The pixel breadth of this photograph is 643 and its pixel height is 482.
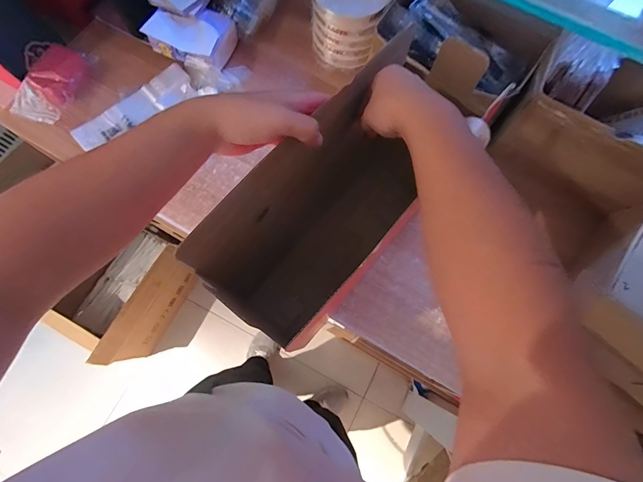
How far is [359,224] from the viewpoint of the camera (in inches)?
22.13

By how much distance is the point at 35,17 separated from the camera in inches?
26.44

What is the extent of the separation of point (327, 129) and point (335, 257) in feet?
0.835

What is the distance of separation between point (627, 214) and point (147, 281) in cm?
115.0

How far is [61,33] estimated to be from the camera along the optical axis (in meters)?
0.730

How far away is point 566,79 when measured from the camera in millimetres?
423

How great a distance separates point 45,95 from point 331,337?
1.107 metres

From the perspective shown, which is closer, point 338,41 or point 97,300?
point 338,41

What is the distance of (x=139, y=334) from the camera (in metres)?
1.100

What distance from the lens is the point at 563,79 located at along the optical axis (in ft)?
1.398

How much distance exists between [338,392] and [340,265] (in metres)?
0.899

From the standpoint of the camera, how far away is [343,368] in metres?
1.294

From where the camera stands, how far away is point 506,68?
574 millimetres

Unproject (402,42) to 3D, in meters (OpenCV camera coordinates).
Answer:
(0.083, -0.204, 0.338)

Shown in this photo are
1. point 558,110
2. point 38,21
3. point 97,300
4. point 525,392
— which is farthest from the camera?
point 97,300

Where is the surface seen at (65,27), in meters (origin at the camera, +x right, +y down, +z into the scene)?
(-0.566, -0.471, 0.726)

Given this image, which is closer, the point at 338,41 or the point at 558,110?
the point at 558,110

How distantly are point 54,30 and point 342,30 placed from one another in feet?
2.080

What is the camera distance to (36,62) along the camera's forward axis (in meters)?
0.605

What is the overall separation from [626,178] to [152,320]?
1288 millimetres

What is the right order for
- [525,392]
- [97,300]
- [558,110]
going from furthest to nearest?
[97,300], [558,110], [525,392]

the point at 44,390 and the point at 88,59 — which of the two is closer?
the point at 88,59

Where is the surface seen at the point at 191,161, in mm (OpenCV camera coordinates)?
(-110, -67, 277)
